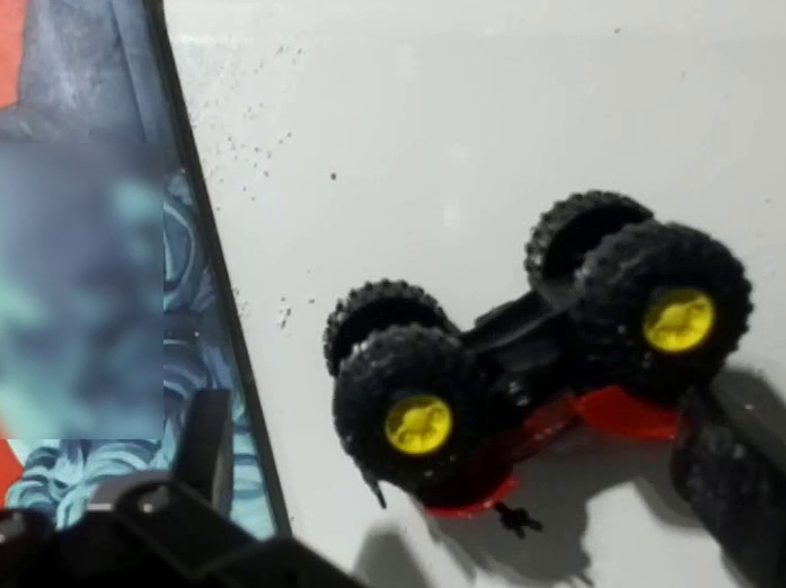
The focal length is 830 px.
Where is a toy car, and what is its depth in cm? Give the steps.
Position in the image: (619, 333)
Endpoints: (344, 449), (745, 277)
Span in pixels = √((745 − 344)² + (449 − 277)²) = 436 px
Physical span ≈ 8.0 cm
Depth = focal length × physical span ÷ span in pixels = 830 × 8.0 ÷ 436 = 15.2 cm
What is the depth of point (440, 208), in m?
0.213
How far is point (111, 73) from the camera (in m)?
0.219
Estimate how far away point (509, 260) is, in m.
0.210
